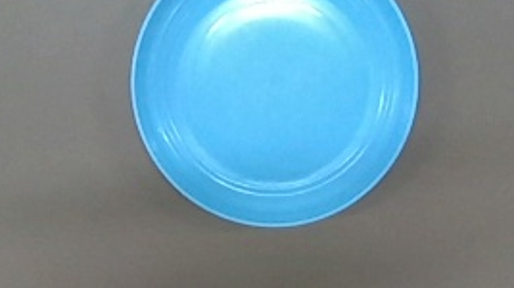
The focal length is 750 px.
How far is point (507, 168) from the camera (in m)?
0.55
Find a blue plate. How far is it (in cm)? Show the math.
Position in the image: (277, 70)
Edge pixels: (131, 81), (417, 81)
Span in pixels = 417 - 131 = 286 px
True span: about 19.7 cm
Distance from the camera = focal length * true span / span in pixels = 750 * 19.7 / 286 = 51.7 cm
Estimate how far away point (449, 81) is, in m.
0.53
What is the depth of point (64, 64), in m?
0.53
